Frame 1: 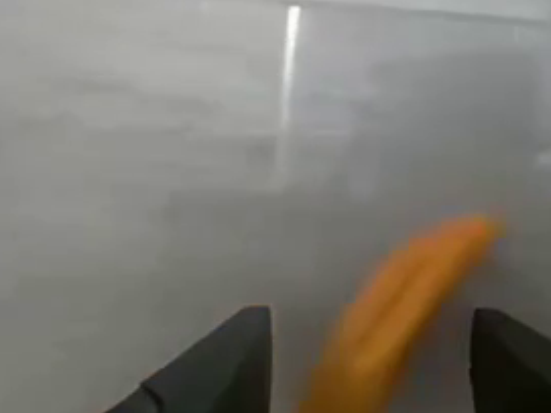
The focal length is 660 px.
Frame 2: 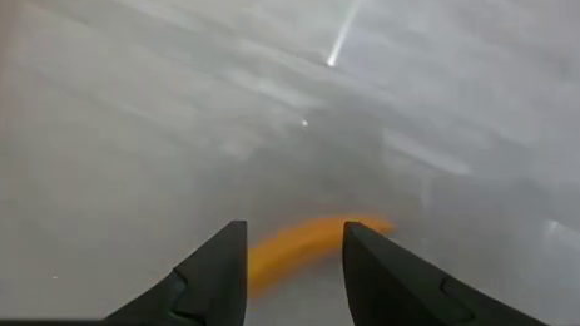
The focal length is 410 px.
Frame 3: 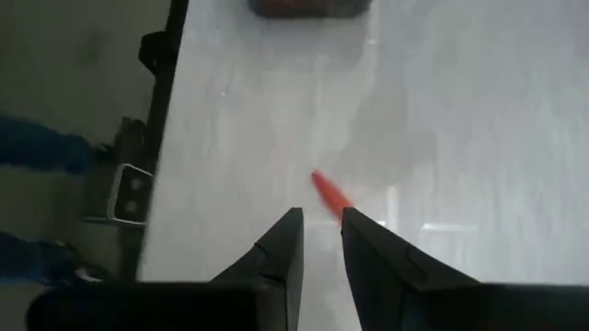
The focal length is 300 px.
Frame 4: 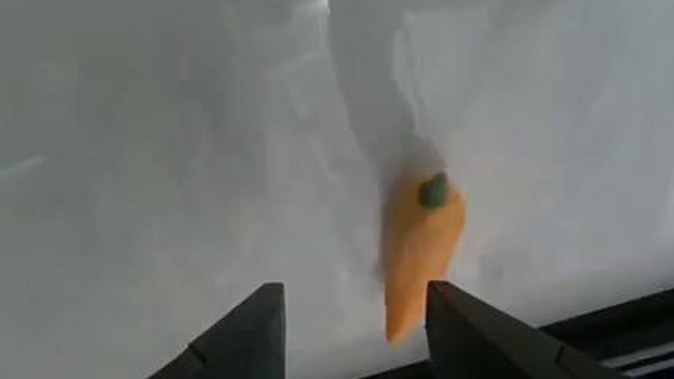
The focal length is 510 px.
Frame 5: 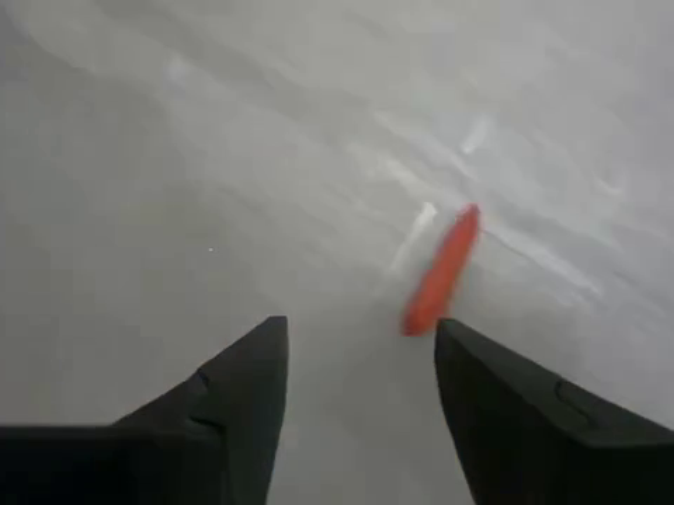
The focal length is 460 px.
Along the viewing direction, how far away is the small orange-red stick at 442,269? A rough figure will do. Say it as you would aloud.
Nineteen centimetres.

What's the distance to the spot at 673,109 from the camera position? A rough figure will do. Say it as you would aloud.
Nineteen centimetres.

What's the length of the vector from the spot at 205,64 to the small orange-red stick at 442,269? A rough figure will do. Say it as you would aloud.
Sixteen centimetres.

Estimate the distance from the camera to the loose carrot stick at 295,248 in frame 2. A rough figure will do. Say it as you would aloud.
Fourteen centimetres.

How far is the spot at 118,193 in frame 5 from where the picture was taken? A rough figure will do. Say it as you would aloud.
Twenty-four centimetres.

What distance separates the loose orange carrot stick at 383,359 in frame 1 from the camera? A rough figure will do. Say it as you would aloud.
Eleven centimetres.

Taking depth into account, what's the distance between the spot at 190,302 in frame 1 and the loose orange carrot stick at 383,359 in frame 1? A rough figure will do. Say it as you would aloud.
Four centimetres.

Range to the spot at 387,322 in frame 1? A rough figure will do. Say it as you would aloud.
Eleven centimetres.

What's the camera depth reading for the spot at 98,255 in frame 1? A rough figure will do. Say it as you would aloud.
Thirteen centimetres.

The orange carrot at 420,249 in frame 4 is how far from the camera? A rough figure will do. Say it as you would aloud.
Fourteen centimetres.

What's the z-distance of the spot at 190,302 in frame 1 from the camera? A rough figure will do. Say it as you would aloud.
Thirteen centimetres.

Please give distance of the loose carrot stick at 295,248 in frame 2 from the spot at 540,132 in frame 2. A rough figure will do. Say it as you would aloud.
Nine centimetres.

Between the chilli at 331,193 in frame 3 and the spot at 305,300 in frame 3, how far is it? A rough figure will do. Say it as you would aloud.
Nine centimetres.

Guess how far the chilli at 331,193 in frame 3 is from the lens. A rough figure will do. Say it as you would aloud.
Twenty-five centimetres.

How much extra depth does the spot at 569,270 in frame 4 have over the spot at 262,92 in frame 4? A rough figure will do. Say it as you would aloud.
Six centimetres.

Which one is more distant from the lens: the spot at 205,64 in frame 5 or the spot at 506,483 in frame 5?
The spot at 205,64 in frame 5.

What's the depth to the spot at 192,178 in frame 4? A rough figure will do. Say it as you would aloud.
Twelve centimetres.

